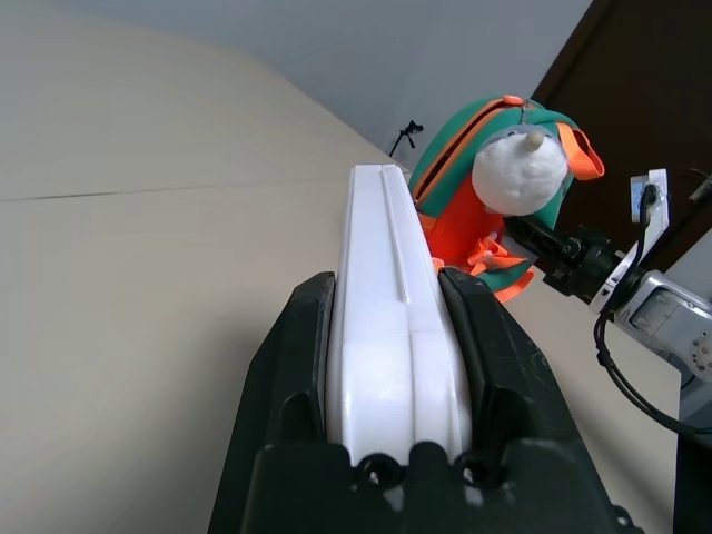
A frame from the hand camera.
Q: depth check: pixel [527, 478] vs pixel [397, 158], which is farther
A: pixel [397, 158]
Q: depth check: pixel [393, 345] vs pixel [504, 120], which is farther
A: pixel [504, 120]
Q: depth check: pixel [570, 218] vs pixel [671, 395], which is farther
A: pixel [570, 218]
Q: Along the viewing direction, how far away is pixel [373, 382]? I need it in cm. No need to be exact.
A: 9 centimetres
